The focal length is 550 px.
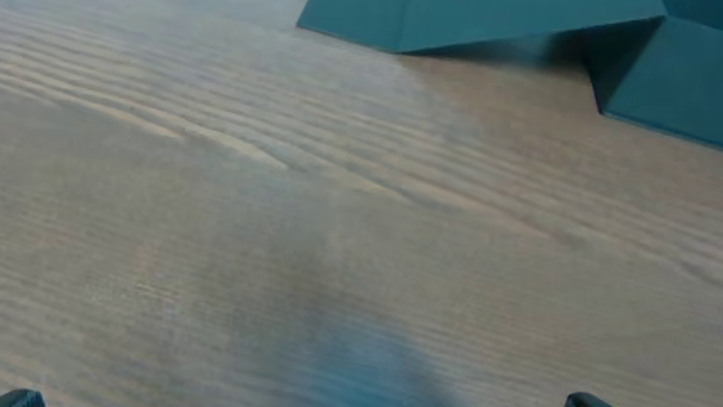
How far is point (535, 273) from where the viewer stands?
12.22 inches

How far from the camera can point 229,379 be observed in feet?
0.728

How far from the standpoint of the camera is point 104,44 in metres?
0.351

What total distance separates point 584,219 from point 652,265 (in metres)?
0.045

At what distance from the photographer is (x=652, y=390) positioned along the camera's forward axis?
0.278m

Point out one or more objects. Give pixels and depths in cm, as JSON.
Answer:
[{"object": "container", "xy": [718, 82], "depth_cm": 41.3}, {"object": "brown wooden table", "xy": [7, 143], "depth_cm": 27.4}]

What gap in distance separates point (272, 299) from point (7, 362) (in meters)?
0.113

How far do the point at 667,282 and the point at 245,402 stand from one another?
253mm

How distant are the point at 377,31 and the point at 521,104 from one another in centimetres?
12.5

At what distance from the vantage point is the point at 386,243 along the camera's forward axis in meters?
0.297

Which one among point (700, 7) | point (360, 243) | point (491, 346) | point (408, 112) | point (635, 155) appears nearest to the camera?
point (491, 346)

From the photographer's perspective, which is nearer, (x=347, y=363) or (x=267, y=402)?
(x=267, y=402)

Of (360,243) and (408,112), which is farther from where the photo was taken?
(408,112)

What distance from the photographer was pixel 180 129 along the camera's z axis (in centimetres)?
31.5

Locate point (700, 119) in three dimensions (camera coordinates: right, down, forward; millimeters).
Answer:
(247, -61, 437)

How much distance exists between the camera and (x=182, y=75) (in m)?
0.349

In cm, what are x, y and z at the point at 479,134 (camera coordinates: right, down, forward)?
(7.8, -4.6, 38.7)

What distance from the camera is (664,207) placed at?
0.383 meters
